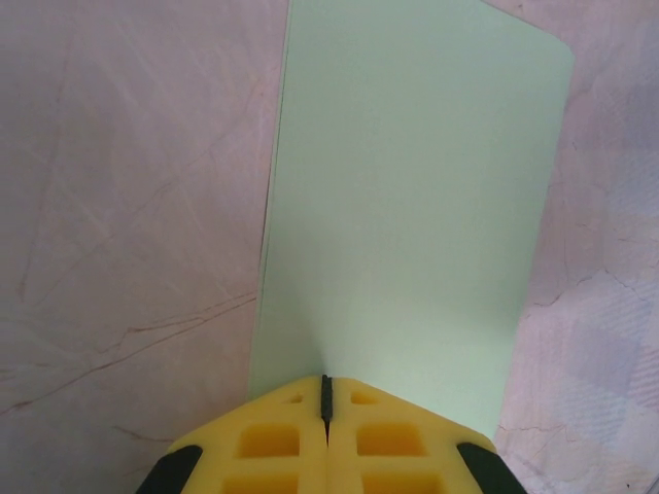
Q1. From this vantage point, how far off is the spot at (83, 466), in centimetres? No need to be exact.
A1. Somewhere near 7 cm.

Q2. depth of the spot at (611, 119)
Give it in centimetres. No need to be exact.
A2. Roughly 16 cm from the viewpoint.

Q3. Measure how far the spot at (611, 119) and the spot at (256, 250) are from each other. Give it in centimetres. No need to be exact.
A3. Best guess: 16 cm.

